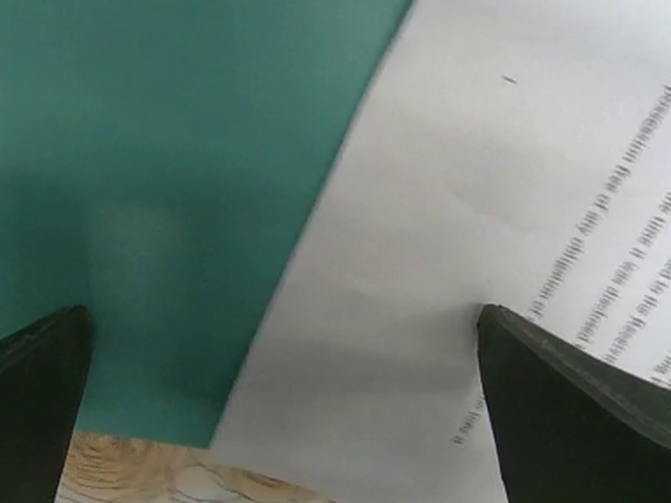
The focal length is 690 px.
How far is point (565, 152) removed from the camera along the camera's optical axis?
5.54 inches

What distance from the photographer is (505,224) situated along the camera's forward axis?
0.479ft

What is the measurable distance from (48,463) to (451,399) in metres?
0.089

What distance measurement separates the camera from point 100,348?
6.00 inches

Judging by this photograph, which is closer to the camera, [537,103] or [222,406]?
[537,103]

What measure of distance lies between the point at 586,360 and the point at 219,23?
87mm

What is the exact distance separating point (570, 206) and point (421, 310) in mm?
38

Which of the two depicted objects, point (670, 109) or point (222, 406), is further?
point (222, 406)

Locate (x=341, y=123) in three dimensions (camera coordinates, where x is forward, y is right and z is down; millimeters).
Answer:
(135, 1, -25)

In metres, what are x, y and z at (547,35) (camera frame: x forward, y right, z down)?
(0.131, 0.040, -0.041)

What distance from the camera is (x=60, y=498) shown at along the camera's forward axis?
0.169 meters

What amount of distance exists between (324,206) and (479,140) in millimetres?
34

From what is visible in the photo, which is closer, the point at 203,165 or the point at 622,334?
the point at 203,165

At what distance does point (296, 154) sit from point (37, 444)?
0.072 m

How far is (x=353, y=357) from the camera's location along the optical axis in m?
0.157

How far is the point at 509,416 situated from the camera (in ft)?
0.425

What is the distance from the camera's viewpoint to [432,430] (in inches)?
6.54

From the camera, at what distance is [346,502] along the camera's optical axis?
0.570 ft

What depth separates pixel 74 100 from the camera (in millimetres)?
130

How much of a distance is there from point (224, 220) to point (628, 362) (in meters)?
0.097

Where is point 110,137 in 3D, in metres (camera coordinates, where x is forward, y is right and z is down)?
(0.134, -0.045, -0.023)
